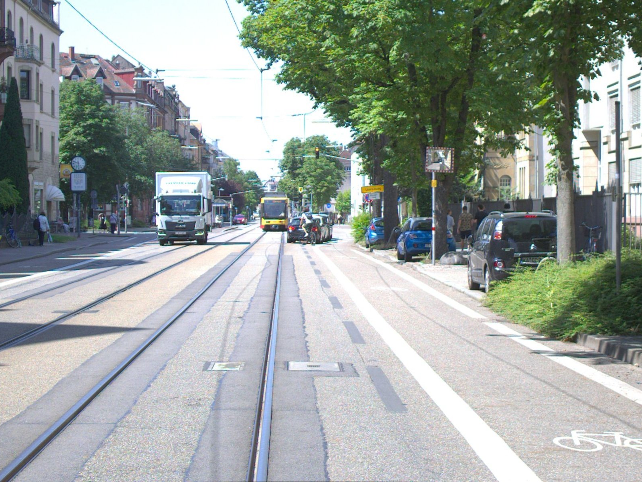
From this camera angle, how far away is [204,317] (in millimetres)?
19980

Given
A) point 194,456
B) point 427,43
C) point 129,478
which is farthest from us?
point 427,43

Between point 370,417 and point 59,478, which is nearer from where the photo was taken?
point 59,478

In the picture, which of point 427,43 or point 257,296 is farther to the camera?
point 427,43

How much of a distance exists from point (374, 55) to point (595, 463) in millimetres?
35935

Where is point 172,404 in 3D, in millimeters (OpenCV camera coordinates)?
(-1190, 1302, 11001)

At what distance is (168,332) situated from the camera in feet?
58.2

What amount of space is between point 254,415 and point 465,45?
111 feet

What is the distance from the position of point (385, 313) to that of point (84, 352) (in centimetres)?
745

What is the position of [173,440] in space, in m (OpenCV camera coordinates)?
(-1.00, 1.35, 9.38)

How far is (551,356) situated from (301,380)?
4315 mm

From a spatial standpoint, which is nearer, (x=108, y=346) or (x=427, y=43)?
(x=108, y=346)

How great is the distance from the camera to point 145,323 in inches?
747

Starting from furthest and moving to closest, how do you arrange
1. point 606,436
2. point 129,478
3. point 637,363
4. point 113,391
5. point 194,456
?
1. point 637,363
2. point 113,391
3. point 606,436
4. point 194,456
5. point 129,478

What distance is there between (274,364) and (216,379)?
137cm

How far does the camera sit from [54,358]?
572 inches

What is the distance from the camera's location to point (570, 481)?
8.14 metres

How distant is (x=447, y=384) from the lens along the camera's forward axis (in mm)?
12790

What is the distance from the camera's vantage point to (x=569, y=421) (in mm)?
10613

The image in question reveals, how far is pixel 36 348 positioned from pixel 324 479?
803 cm

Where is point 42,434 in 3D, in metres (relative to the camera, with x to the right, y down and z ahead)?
(-1.96, 1.35, 9.68)

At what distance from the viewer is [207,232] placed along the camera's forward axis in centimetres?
6669

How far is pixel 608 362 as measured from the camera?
15.3m
